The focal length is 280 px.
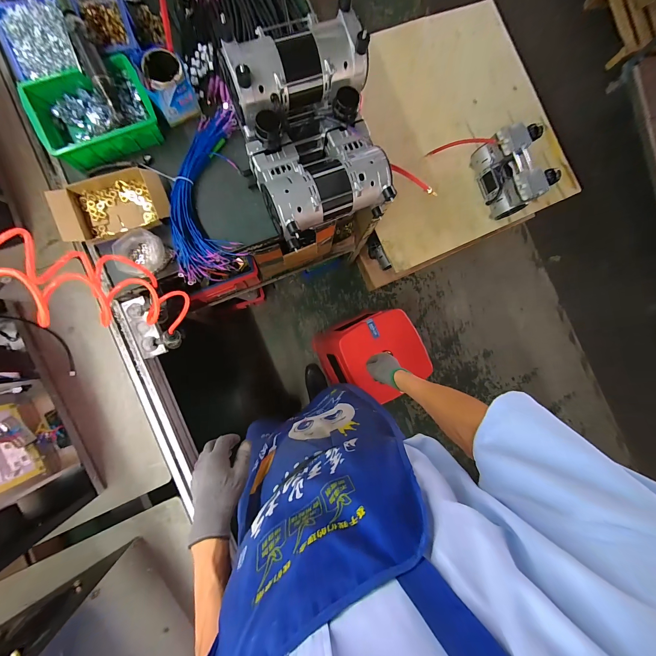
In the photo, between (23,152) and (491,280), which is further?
(491,280)

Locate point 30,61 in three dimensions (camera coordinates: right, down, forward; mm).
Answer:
(-677, -608, 631)

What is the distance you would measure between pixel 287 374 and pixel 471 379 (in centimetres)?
105.1

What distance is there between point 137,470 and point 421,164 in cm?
148.1

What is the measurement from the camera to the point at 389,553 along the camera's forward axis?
0.688 feet

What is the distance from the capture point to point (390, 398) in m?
0.93

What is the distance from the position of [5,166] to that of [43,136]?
0.17 m

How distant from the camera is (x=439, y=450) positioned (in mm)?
414

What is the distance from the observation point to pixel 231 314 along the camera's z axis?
1.37 meters

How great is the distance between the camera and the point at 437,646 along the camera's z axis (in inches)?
5.86

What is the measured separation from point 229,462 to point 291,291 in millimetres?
1087

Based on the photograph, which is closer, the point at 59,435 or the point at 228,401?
the point at 59,435

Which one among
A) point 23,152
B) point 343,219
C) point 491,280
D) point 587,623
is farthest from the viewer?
point 491,280

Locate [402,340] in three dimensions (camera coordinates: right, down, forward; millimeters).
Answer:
(268, 45, 992)

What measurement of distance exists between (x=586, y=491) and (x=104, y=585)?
82.6 cm

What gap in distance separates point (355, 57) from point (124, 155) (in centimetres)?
60.0

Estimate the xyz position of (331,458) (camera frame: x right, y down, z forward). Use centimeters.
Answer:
(0.4, 17.8, 37.6)

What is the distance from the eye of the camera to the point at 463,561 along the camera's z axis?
0.18 metres

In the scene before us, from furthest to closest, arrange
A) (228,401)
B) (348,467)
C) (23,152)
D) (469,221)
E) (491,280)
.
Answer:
(491,280), (228,401), (469,221), (23,152), (348,467)

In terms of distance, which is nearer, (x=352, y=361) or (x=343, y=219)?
(x=352, y=361)

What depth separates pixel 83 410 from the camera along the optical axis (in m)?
0.67

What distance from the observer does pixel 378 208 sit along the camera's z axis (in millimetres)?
739

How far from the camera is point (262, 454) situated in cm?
59.1
